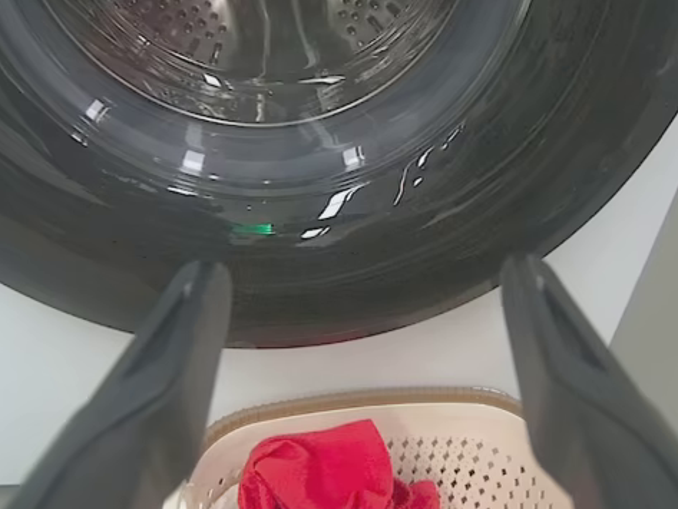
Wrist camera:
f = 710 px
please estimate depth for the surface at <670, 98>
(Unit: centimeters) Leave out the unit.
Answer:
37.5
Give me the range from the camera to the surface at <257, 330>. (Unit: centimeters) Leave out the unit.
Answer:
46.3
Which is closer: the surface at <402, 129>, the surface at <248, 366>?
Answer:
surface at <402, 129>
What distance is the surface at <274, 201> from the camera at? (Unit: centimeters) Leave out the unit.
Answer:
43.8
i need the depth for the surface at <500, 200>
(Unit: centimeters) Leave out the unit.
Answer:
41.8
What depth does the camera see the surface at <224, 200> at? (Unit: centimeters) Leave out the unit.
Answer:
43.3
